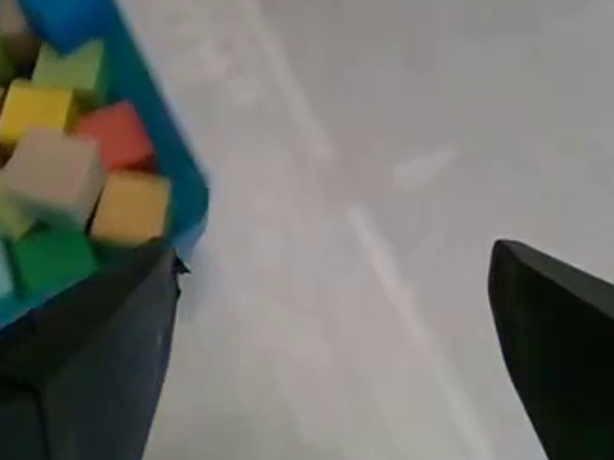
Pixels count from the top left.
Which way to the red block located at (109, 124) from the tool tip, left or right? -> The red block located at (109, 124) lies to the gripper's left.
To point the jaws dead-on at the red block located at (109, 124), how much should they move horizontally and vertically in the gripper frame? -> To center the red block located at (109, 124) on the tool axis, the gripper moves 9.1 centimetres left and 2.6 centimetres down.
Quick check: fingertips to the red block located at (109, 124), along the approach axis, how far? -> Measured along the approach axis, the fingertips are short of the red block located at (109, 124) by 17.5 centimetres.
